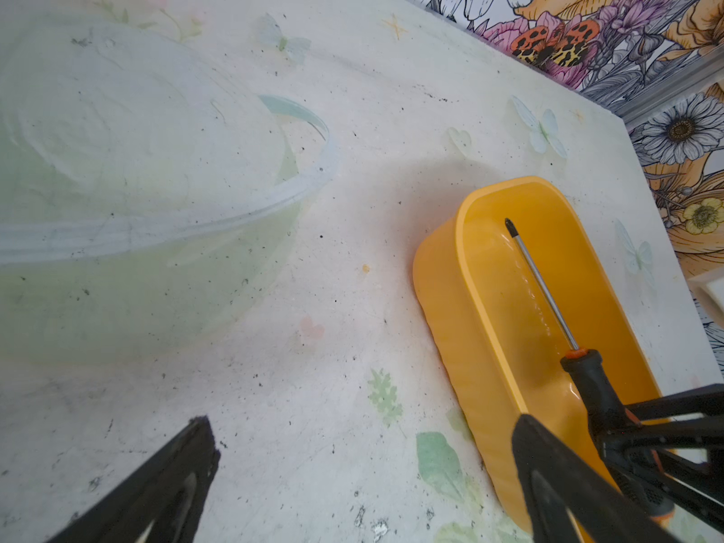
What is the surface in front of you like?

It is a pale, worn surface with faded leaf and butterfly prints.

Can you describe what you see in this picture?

I see a screwdriver partly inside a yellow container, with a translucent container to the left, on a pale surface with faded plant and butterfly prints, and dark gripper parts at the edges.

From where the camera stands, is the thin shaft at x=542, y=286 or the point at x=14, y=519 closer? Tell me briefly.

The point at x=14, y=519, it seems.

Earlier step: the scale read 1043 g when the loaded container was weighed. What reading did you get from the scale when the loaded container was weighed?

1043 g

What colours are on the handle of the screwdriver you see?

The handle is black with orange parts.

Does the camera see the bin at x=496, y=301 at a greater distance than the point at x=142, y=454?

yes

